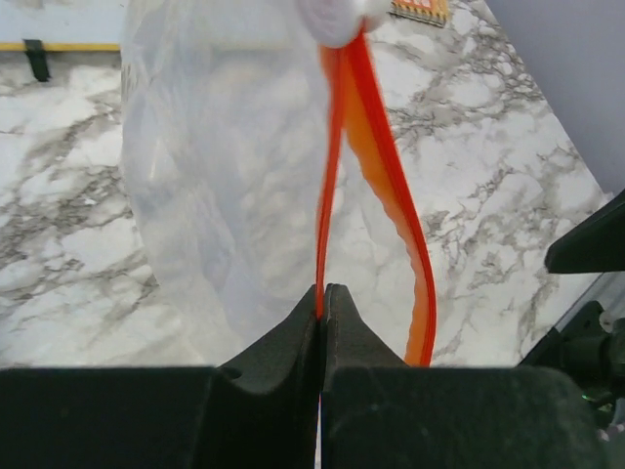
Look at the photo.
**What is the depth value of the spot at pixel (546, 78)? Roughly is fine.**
67 centimetres

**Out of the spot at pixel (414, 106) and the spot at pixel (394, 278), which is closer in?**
the spot at pixel (394, 278)

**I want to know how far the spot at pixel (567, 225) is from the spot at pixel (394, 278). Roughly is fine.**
31 centimetres

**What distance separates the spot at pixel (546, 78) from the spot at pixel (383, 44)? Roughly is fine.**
31 centimetres

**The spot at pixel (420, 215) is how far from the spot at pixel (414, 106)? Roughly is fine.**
15 centimetres

